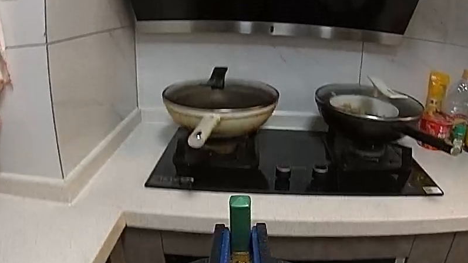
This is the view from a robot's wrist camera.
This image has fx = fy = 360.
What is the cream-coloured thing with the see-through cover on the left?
It is a wok with a glass lid on it.
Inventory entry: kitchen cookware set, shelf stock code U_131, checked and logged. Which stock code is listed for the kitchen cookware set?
U_131
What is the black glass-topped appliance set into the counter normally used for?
Cooking food
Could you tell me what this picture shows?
It shows a kitchen counter with a black gas stove holding two pans, some bottles and condiments at the right, and a gripper at the bottom edge.
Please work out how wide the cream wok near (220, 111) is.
17.9 centimeters
